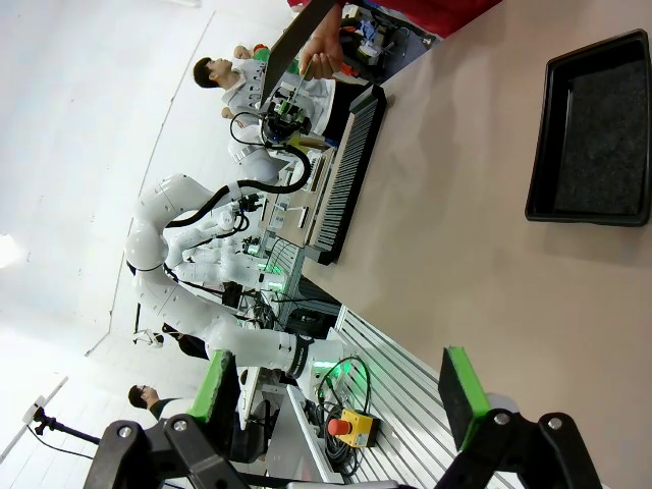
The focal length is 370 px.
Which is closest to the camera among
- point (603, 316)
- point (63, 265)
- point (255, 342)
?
point (603, 316)

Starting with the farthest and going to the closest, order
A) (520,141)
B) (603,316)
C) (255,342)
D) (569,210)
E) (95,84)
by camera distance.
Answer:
(95,84), (255,342), (520,141), (569,210), (603,316)

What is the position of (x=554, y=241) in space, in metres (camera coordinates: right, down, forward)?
(0.222, -0.010, 0.310)

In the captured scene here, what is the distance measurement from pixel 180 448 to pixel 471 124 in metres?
0.552

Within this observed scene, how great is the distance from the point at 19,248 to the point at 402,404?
226.58 inches

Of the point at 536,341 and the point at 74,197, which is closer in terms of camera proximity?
the point at 536,341

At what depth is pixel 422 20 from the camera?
0.663 meters

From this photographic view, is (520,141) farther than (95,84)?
No

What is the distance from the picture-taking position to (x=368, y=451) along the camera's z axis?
76.6cm

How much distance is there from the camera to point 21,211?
3.953m

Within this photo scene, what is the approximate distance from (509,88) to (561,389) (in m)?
0.389

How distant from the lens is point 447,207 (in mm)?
516

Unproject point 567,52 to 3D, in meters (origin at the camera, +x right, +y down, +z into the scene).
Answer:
(0.287, -0.239, 0.322)

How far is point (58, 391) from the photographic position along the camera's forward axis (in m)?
2.892

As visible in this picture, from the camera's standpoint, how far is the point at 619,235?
0.237m

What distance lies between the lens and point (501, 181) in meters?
0.412

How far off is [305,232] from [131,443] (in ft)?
6.585

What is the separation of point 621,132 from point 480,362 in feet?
0.907

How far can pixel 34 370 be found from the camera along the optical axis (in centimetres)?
297.4

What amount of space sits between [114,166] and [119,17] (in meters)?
2.227

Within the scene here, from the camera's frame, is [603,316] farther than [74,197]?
No

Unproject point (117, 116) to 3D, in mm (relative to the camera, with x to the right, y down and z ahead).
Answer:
(-2849, -1848, 4180)

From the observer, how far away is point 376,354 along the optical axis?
0.888m
